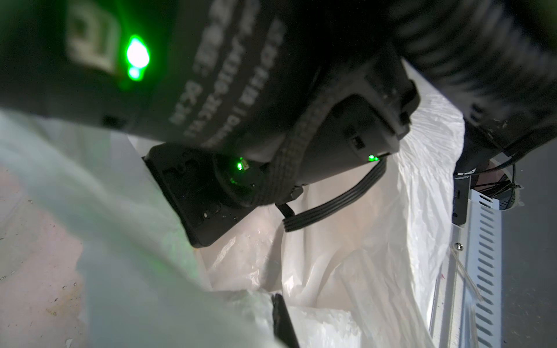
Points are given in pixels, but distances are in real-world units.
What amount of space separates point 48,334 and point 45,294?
0.040 meters

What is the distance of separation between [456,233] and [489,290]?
65mm

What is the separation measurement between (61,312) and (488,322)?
1.548ft

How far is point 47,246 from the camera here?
9.21 inches

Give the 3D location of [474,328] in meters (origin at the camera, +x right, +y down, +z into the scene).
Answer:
(0.227, 0.144, 0.216)

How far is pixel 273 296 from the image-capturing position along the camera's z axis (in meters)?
0.084

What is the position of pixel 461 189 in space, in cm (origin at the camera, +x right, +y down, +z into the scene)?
(27.5, 0.0, 28.1)

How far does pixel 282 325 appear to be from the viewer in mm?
73

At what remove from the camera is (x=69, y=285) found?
218mm

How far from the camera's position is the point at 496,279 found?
23.9cm

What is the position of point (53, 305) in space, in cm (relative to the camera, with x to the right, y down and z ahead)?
(-23.6, 11.7, 20.9)

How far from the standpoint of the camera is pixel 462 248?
9.88 inches

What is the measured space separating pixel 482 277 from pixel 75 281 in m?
0.482

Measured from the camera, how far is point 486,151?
247 mm

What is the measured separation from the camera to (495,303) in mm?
228

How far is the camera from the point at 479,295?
22.4 cm

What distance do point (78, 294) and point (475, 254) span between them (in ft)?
1.570

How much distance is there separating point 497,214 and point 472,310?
0.145 m
